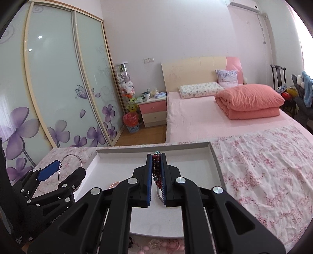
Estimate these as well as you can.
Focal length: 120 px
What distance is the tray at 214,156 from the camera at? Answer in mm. 230 mm.
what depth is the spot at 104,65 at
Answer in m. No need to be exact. 1.70 m.
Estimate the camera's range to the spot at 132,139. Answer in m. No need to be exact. 1.83 m.
